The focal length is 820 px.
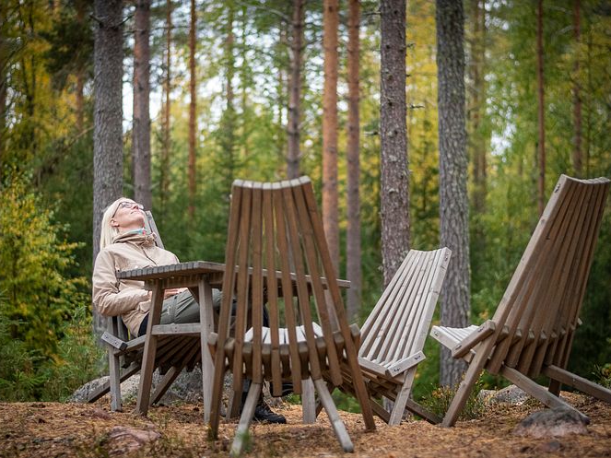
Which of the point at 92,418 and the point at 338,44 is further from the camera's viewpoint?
the point at 338,44

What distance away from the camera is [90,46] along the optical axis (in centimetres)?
1410

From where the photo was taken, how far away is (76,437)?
4.26 m

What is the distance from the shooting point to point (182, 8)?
18.6 meters

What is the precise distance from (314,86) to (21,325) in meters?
10.2

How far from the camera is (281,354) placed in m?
3.81

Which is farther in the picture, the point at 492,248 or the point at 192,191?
the point at 192,191

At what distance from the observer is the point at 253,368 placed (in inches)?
149

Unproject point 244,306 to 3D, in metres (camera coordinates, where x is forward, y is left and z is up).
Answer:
(3.77, 0.28, -0.36)

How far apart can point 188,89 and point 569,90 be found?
30.8 feet

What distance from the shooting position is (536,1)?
16695 millimetres

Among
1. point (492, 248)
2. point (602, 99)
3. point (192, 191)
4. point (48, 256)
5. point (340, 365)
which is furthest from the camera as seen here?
point (192, 191)

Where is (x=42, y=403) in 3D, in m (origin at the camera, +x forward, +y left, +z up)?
(5.61, 1.80, -1.19)

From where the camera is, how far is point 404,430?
14.2 ft

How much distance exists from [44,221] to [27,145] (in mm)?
3975

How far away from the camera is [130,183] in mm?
17181

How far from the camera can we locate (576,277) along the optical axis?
15.0ft

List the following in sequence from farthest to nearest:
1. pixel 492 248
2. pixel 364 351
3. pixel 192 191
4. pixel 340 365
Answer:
pixel 192 191
pixel 492 248
pixel 364 351
pixel 340 365

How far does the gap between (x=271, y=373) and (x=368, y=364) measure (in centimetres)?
105

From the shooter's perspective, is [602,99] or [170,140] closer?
[602,99]

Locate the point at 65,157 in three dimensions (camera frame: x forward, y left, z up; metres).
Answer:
(13.95, 4.07, 1.22)

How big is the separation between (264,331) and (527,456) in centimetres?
137

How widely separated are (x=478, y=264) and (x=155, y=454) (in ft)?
40.4
